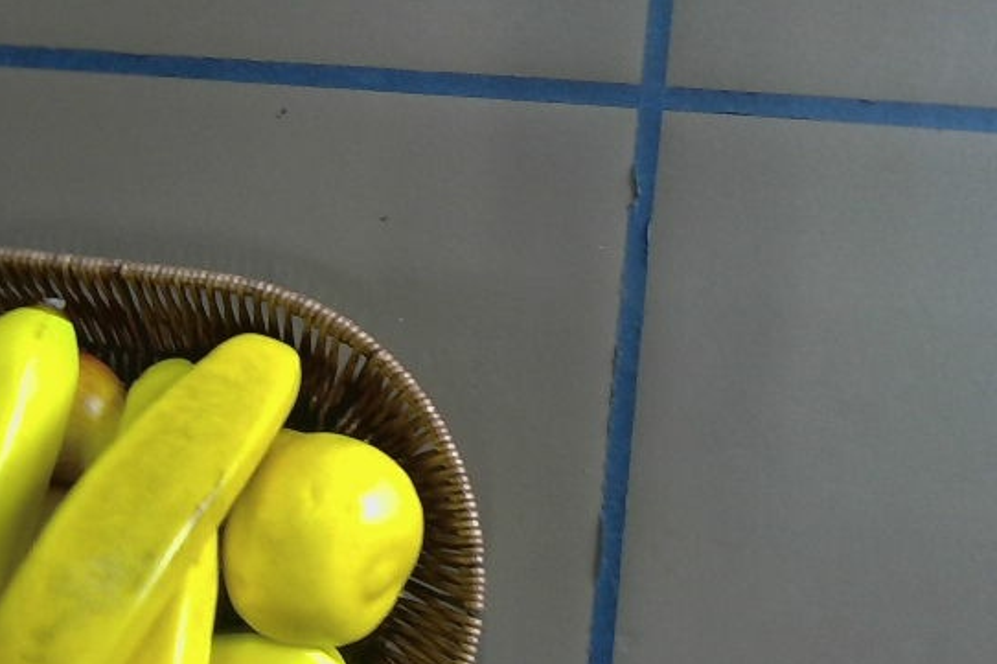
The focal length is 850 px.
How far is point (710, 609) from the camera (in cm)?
35.6
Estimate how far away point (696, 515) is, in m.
0.357
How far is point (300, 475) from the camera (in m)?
0.300
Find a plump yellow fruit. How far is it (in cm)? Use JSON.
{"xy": [322, 534], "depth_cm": 29.2}
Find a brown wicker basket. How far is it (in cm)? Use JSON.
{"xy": [138, 313], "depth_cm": 34.8}
